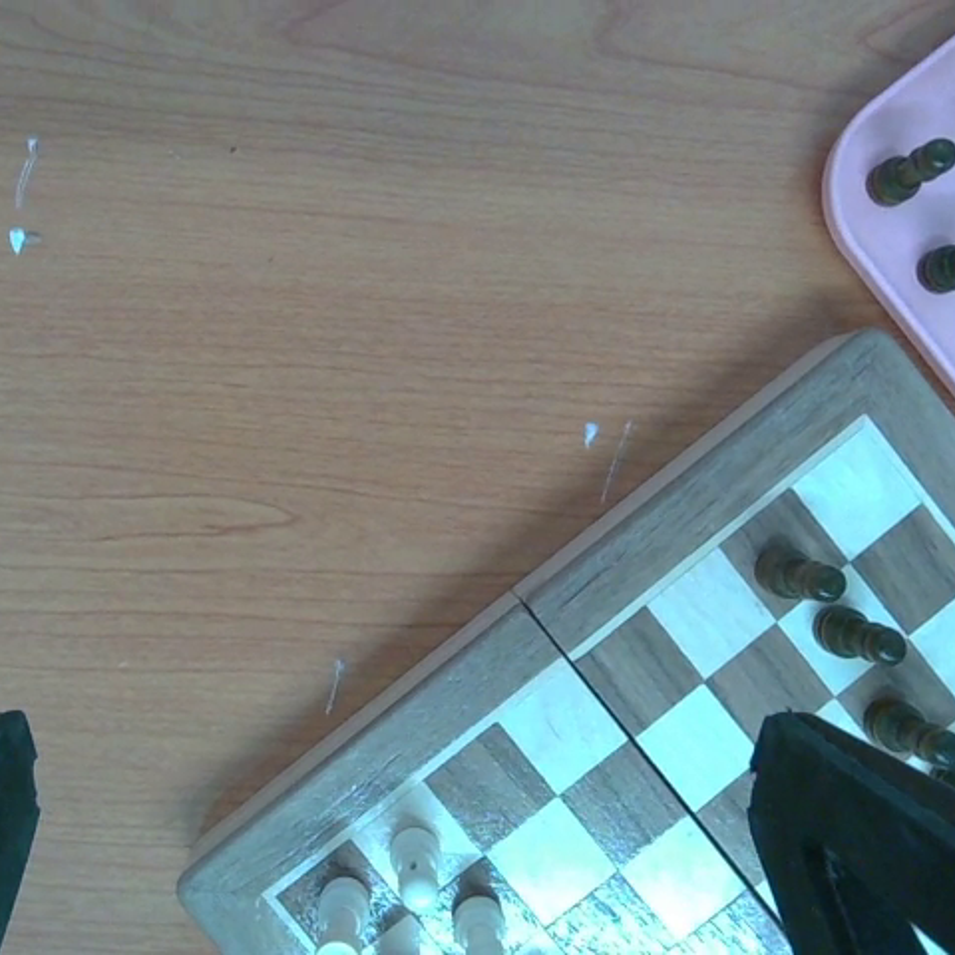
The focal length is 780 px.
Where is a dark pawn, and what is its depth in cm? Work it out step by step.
Location: (844, 631)
Edge pixels: (816, 617), (902, 660)
Size in the image = √((902 - 816)² + (660 - 617)²) = 96 px
Actual size ≈ 2.7 cm
Distance from the camera = focal length × actual size / size in the image = 780 × 2.7 / 96 = 21.9 cm
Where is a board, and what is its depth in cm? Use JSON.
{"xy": [570, 745], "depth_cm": 24.2}
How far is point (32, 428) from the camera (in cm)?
26.4
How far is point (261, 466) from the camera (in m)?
0.27
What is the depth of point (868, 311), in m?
0.27
